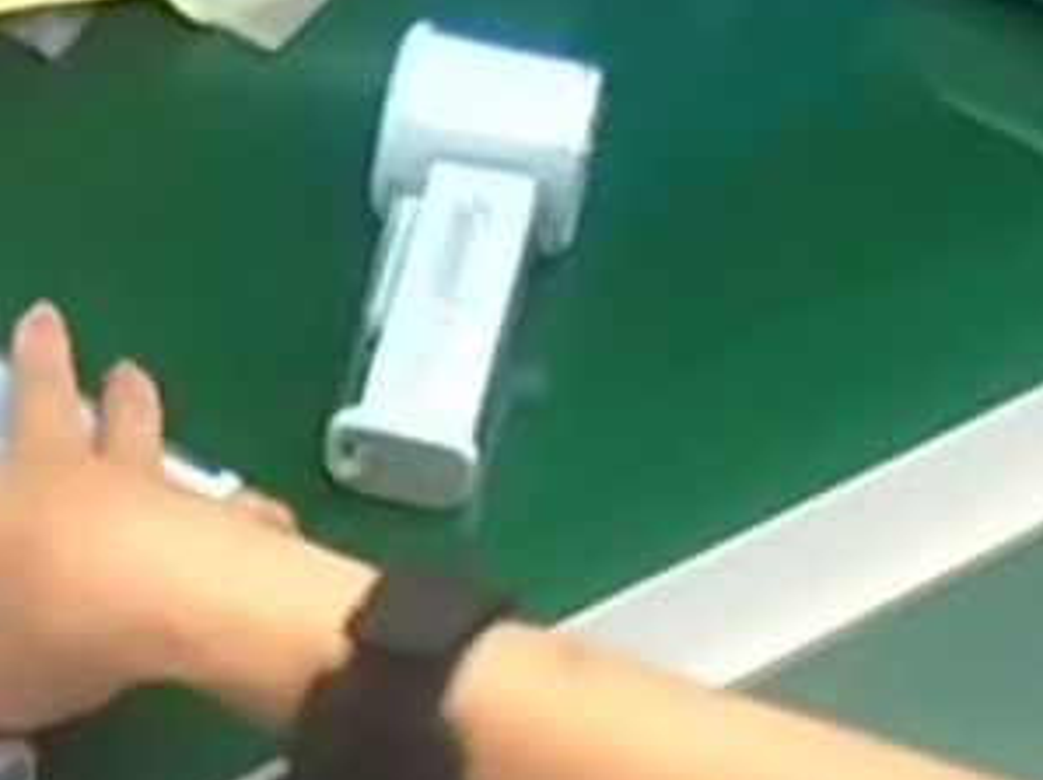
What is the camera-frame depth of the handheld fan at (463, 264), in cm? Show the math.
Opposite edges: (501, 43), (407, 507)
Physical size across the view ≈ 13.0 cm
Size in the image = √((501 - 407)² + (507 - 43)²) = 473 px
Focal length ≈ 2310 px
Distance = focal length · physical size / size in the image = 2310 · 13.0 / 473 = 63.5 cm
